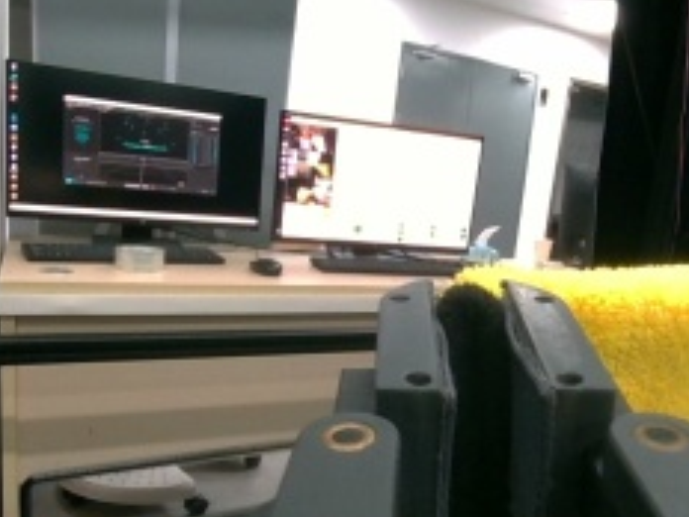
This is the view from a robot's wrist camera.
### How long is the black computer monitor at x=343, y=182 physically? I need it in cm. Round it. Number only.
57

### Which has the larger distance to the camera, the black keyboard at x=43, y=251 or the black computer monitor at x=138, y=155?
black computer monitor

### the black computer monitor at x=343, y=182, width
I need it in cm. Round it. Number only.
34

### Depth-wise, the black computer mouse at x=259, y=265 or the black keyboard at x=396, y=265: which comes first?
black computer mouse

